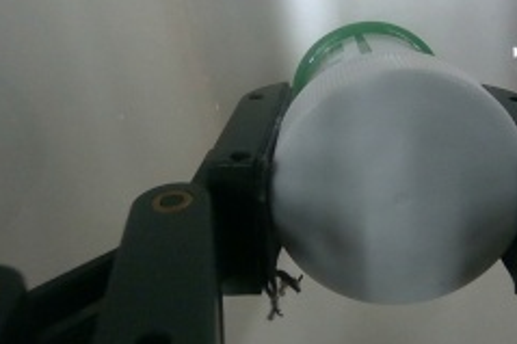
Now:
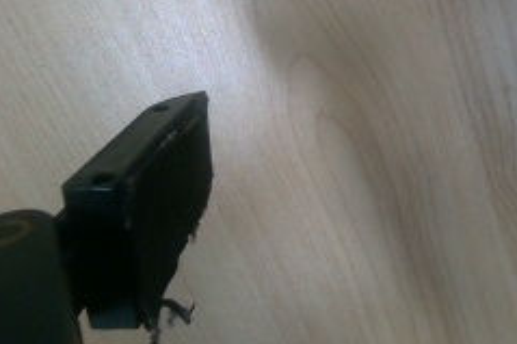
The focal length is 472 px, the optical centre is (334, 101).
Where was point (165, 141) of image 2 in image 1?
on the gripper
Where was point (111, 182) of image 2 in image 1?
on the gripper
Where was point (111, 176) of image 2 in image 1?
on the gripper
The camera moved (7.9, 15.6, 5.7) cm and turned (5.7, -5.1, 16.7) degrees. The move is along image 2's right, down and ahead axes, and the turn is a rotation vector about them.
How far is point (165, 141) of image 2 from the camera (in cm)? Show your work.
Match in image 1: it moves with the camera, so can't triangulate
Depth ≈ 7.9 cm
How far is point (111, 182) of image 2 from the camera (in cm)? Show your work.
Match in image 1: it moves with the camera, so can't triangulate
Depth ≈ 6.6 cm
